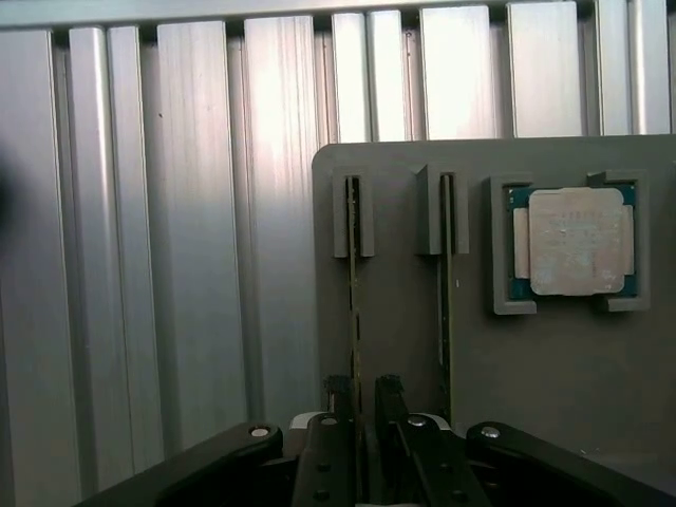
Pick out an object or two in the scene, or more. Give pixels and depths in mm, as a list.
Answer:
- square silver CPU chip (576, 241): 166 mm
- grey holder (401, 349): 181 mm

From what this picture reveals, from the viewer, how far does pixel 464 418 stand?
0.181 m

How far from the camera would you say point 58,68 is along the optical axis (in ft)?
0.624

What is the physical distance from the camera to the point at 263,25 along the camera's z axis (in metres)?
0.188

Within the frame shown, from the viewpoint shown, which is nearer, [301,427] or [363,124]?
[301,427]

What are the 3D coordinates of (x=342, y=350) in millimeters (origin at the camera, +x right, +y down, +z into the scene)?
(3, 40, 183)

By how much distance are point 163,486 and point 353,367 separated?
0.106 meters

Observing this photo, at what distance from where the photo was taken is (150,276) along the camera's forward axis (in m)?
0.190

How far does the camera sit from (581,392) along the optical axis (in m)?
0.181

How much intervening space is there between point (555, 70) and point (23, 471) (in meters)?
0.306

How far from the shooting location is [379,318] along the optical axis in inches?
7.12

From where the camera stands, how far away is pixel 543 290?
0.167m

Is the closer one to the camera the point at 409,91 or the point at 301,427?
the point at 301,427

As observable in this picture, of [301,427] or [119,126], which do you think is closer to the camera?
[301,427]

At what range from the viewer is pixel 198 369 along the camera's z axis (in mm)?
190

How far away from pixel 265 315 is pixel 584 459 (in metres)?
0.134

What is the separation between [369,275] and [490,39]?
121mm

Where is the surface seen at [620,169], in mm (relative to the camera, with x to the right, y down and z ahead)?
(124, -39, 180)
